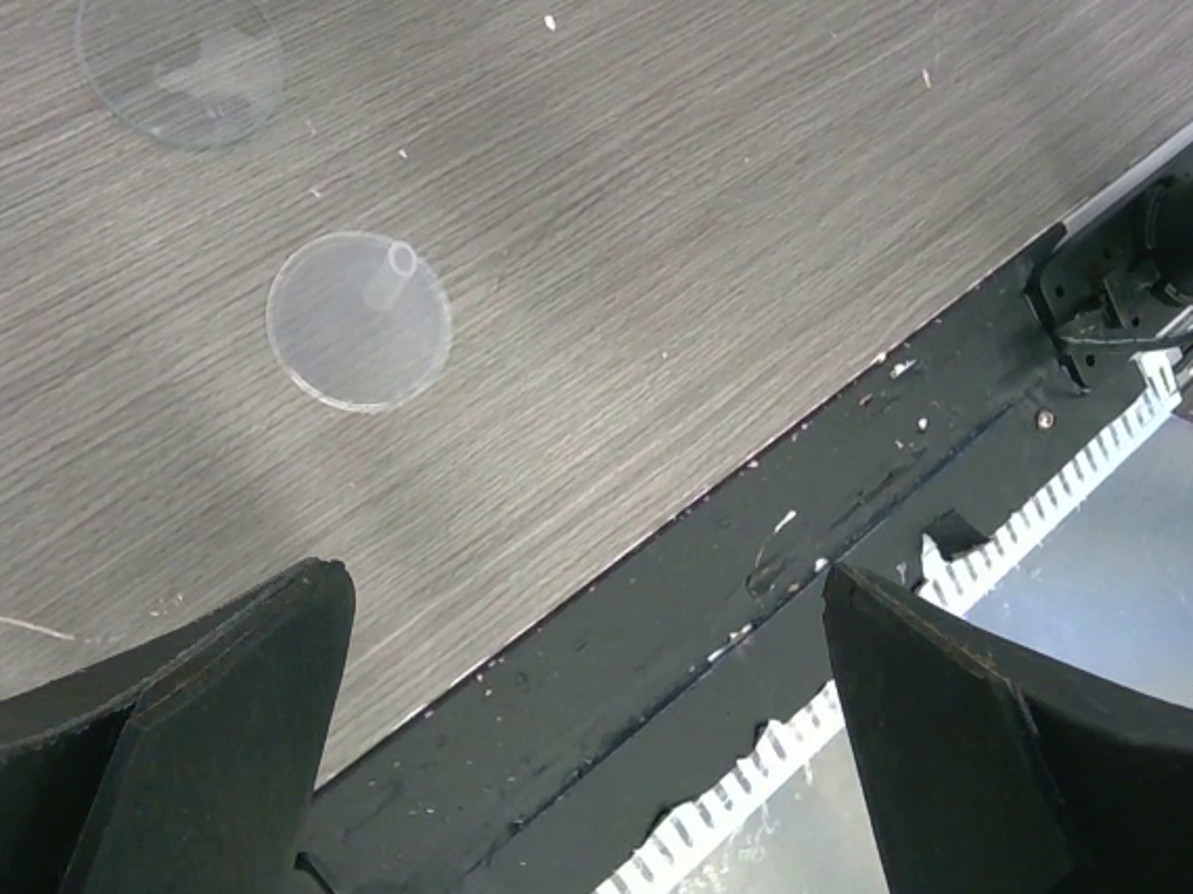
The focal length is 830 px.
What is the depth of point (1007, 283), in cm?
40.5
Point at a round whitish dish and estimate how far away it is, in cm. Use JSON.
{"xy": [358, 308], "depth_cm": 29.1}
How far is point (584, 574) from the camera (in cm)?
32.6
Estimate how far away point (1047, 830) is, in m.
0.077
